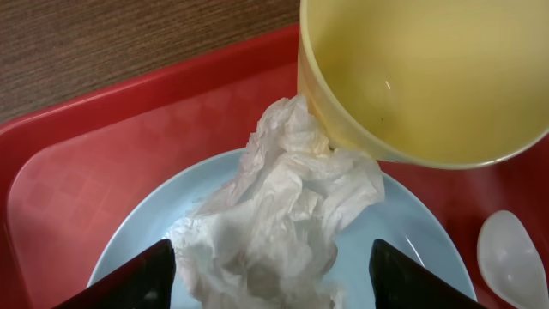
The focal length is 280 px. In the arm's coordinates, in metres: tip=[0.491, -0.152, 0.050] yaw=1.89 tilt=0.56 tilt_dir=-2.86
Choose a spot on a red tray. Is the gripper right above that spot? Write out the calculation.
Red tray: pixel (92, 151)
Going straight down, the gripper lands at: (272, 253)
Gap right in the image ≈ -0.097 m
Gap up in the image ≈ 0.041 m
Image right, in the arm's axes = (cos(yaw), sin(yaw)) = (cos(1.89), sin(1.89)) = (-0.314, 0.949)
Image up, in the arm's axes = (-sin(yaw), cos(yaw)) = (-0.949, -0.314)
Move = gap right × image right + gap up × image up = -0.097 × (-0.314, 0.949) + 0.041 × (-0.949, -0.314) = (-0.008, -0.105) m
Goal = tip + move = (0.491, -0.152) + (-0.008, -0.105) = (0.483, -0.257) m
Length of the move = √((-0.008)² + (-0.105)²) = 0.105 m
Lined up (within 0.02 m)? 0.105 ≥ 0.02, so no
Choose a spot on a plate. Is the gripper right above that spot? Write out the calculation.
Plate: pixel (397, 220)
Going straight down, the gripper lands at: (272, 253)
Gap right in the image ≈ 0.063 m
Gap up in the image ≈ 0.006 m
Image right, in the arm's axes = (cos(yaw), sin(yaw)) = (cos(1.89), sin(1.89)) = (-0.314, 0.949)
Image up, in the arm's axes = (-sin(yaw), cos(yaw)) = (-0.949, -0.314)
Move = gap right × image right + gap up × image up = 0.063 × (-0.314, 0.949) + 0.006 × (-0.949, -0.314) = (-0.025, 0.058) m
Goal = tip + move = (0.491, -0.152) + (-0.025, 0.058) = (0.466, -0.094) m
Length of the move = √((-0.025)² + 0.058²) = 0.063 m
Lined up (within 0.02 m)? 0.063 ≥ 0.02, so no
